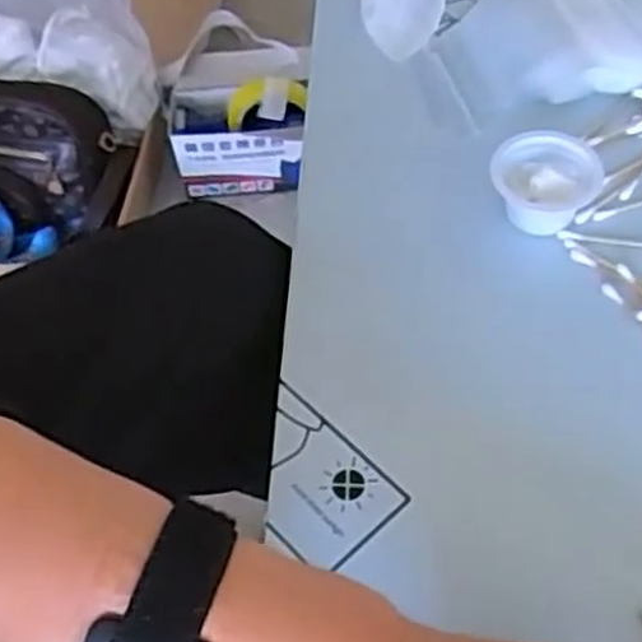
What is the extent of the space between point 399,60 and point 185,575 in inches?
14.26

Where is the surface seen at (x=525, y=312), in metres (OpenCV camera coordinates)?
(0.100, -0.004, 0.428)

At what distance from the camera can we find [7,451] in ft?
0.871

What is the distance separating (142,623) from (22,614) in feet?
0.103

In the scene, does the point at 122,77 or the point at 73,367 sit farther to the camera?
the point at 122,77

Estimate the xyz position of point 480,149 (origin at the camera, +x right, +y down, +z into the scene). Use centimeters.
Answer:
(8.8, -9.4, 48.9)

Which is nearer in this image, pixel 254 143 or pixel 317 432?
pixel 317 432

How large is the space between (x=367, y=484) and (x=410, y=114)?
0.231 m

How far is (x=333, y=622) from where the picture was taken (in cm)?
27.4

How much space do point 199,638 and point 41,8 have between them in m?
0.917

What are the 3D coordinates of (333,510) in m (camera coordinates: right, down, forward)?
(0.006, 0.079, 0.374)

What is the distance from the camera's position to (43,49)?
1021 millimetres

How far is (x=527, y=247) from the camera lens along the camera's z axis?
0.444m

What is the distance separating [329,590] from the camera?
0.924ft

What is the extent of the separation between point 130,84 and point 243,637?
0.899 meters

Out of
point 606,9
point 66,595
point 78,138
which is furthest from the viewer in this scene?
point 78,138

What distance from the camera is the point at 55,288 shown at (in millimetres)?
424

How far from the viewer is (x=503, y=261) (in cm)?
44.5

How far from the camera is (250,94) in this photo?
1.016 meters

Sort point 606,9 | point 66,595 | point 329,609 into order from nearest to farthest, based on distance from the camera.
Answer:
point 66,595
point 329,609
point 606,9

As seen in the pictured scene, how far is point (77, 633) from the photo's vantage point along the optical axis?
0.254 m

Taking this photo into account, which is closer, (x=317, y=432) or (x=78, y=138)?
(x=317, y=432)

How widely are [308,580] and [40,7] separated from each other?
2.948ft
